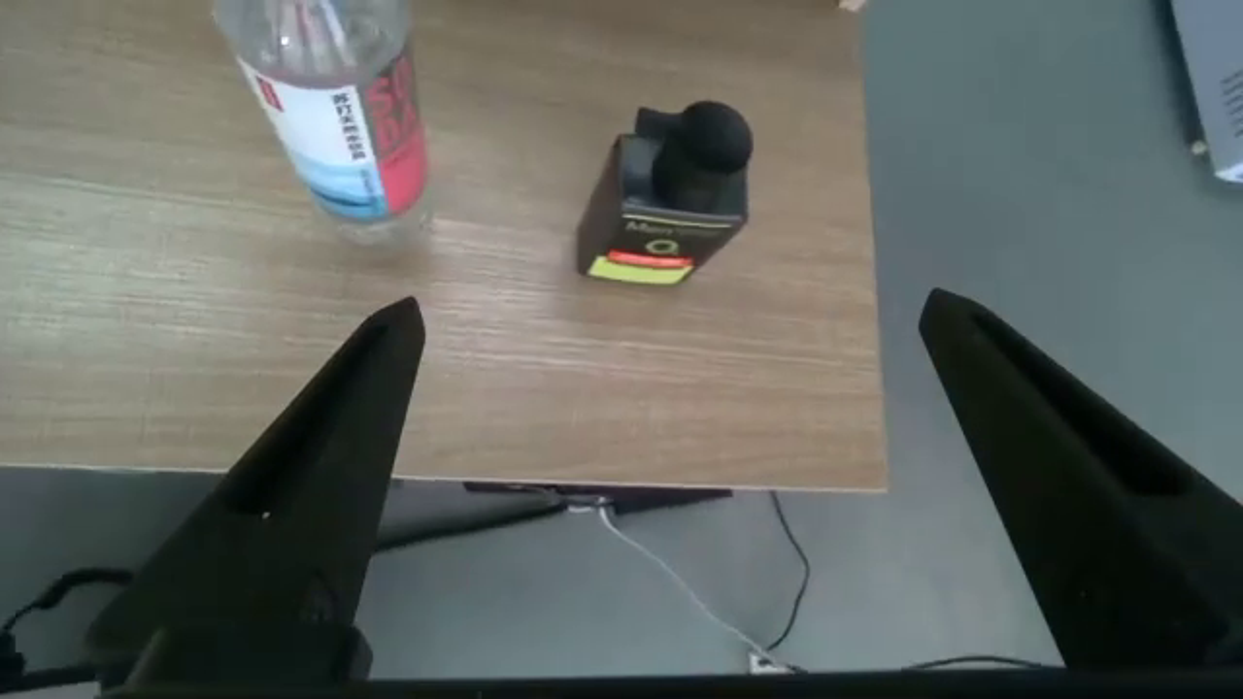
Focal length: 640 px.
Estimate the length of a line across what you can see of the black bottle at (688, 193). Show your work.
Physical span ≈ 7.2 cm
Edges: (597, 187), (746, 197)
Span in the image = sqrt((746 - 597)^2 + (197 - 187)^2) = 149 px
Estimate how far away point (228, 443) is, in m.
0.304
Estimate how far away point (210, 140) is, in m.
0.329
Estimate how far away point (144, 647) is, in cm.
6.1
